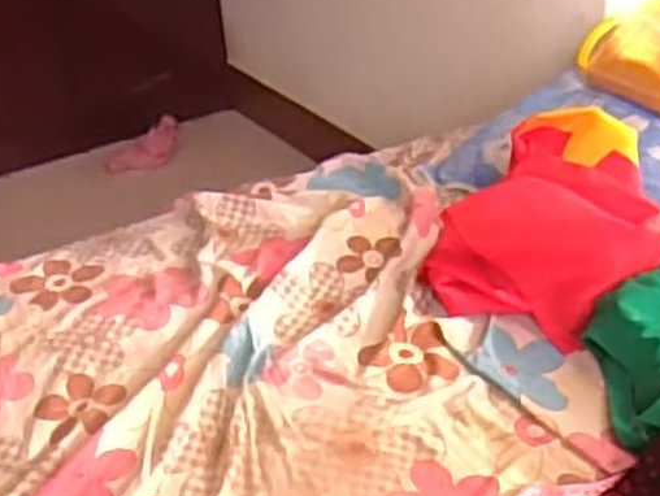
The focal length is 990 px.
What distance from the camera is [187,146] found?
2416 mm

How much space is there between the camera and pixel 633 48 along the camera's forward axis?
120.1 cm

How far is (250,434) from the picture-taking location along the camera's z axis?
3.037ft

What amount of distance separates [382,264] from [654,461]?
0.415 m

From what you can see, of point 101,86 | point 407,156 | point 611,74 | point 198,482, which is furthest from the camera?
point 101,86

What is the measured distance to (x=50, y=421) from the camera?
950mm

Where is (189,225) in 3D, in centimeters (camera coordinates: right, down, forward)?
(-17.6, -2.8, 125.0)

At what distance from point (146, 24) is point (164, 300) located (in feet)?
4.598

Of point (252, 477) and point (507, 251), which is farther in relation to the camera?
point (507, 251)

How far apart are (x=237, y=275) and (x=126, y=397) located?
20.9 centimetres

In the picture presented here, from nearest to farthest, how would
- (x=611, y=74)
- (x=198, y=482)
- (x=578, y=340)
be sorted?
(x=198, y=482) → (x=578, y=340) → (x=611, y=74)

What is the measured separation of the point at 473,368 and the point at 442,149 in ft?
1.592

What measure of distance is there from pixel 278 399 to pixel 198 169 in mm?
1515

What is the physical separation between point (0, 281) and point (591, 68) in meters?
0.755

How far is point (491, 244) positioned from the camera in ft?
3.482

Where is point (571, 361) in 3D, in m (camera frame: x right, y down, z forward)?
(0.244, 0.115, 0.987)

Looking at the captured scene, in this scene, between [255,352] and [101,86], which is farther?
[101,86]

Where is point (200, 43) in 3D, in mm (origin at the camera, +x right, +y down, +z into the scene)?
(-309, -490, 2415)

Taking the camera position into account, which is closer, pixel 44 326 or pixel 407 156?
pixel 44 326

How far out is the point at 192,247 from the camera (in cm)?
120.3

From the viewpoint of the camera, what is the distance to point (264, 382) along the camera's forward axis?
981mm

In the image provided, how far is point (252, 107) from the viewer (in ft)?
8.086

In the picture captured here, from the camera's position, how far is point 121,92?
7.857ft
